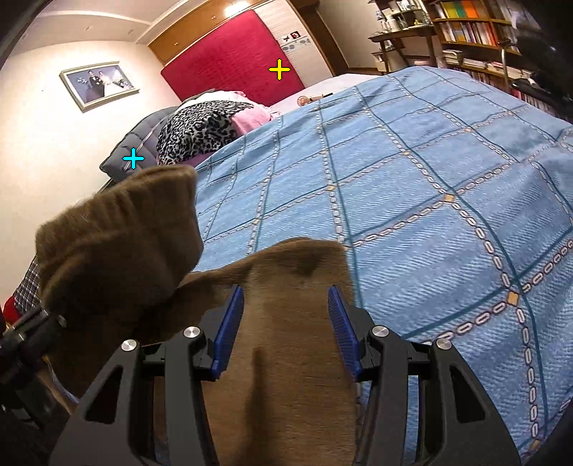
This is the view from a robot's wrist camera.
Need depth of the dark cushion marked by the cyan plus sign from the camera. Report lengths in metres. 1.31 m
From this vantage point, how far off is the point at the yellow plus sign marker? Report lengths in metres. 2.63 m
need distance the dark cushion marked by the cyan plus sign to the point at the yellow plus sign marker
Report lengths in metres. 2.56 m
